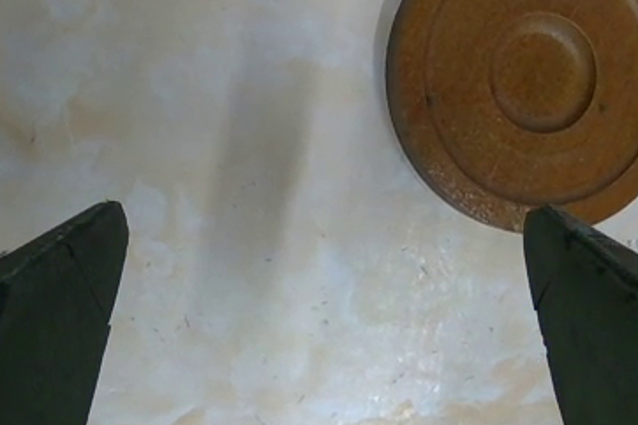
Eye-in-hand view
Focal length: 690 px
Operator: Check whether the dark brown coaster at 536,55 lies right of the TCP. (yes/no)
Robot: yes
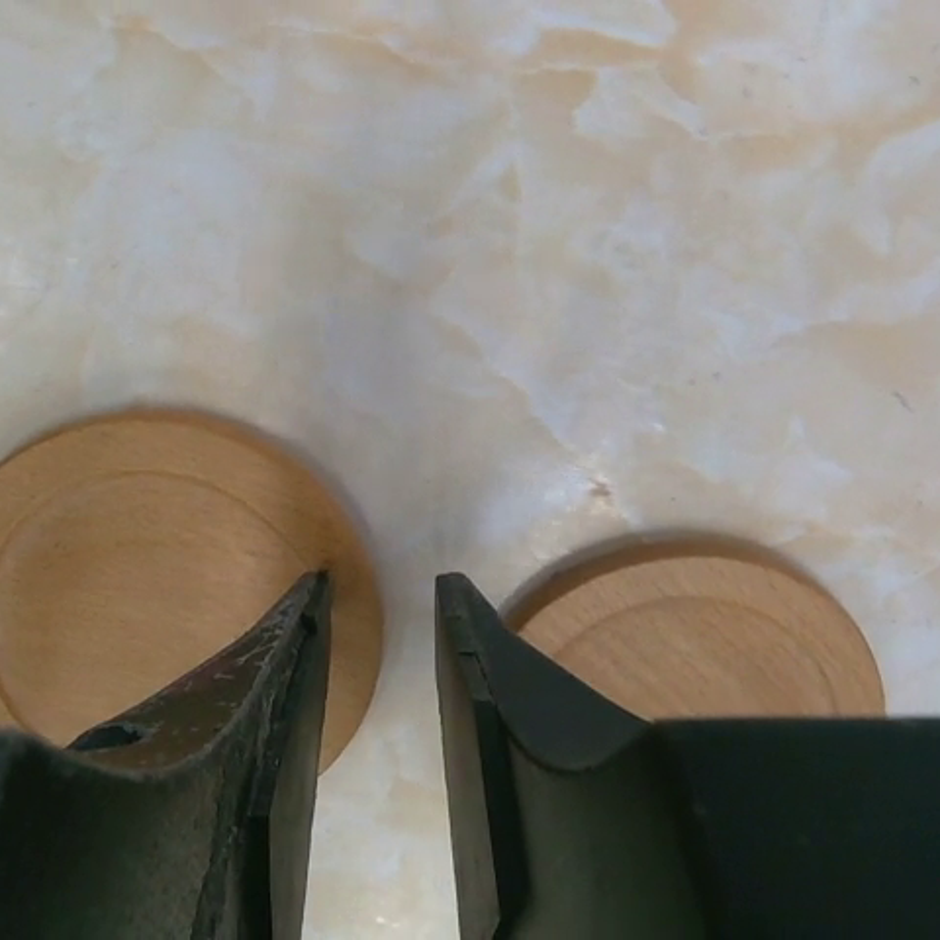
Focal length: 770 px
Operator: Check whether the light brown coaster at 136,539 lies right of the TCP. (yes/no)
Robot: no
